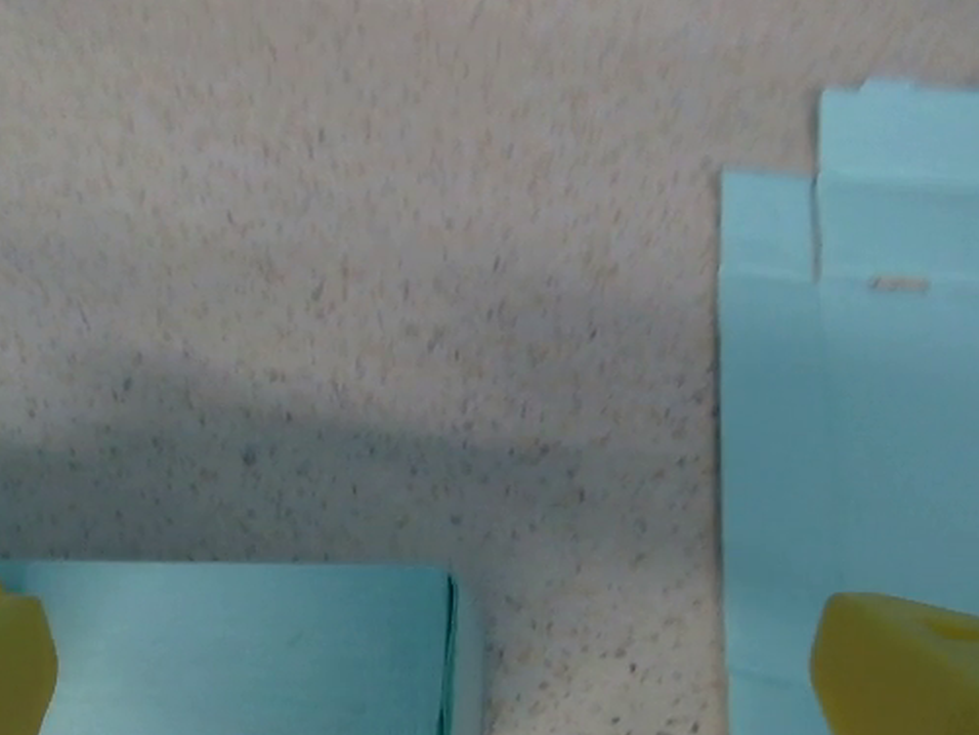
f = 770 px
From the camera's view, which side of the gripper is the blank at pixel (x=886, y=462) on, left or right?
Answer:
right
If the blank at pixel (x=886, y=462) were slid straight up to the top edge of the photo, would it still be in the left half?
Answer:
no
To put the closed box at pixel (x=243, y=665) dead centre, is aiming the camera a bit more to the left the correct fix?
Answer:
yes
